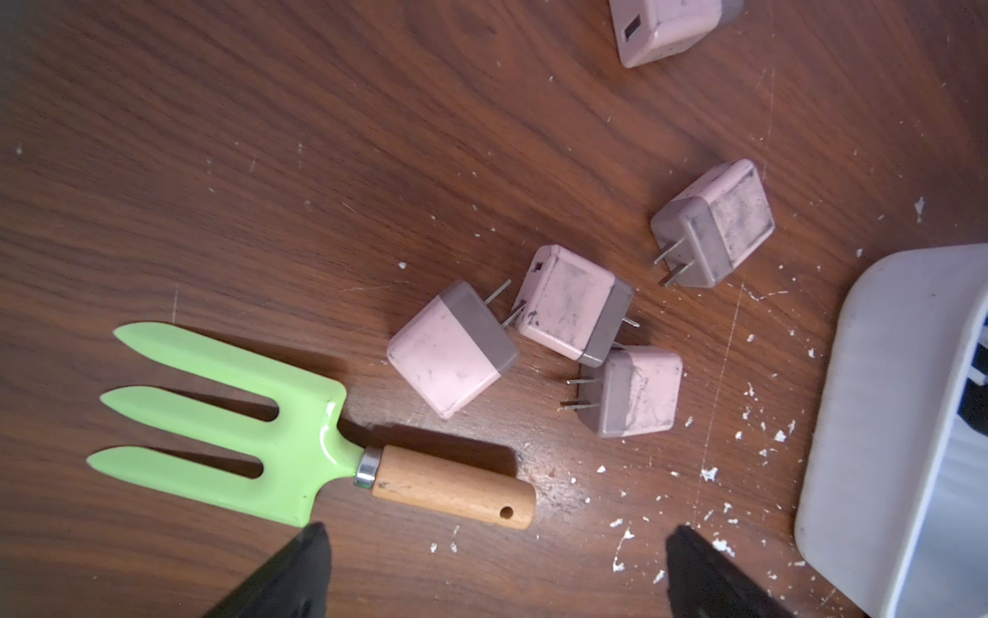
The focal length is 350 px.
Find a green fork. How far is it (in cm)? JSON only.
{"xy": [300, 447], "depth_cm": 15.0}
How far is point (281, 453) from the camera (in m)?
0.150
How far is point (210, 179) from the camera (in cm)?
13.5
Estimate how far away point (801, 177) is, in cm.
20.7
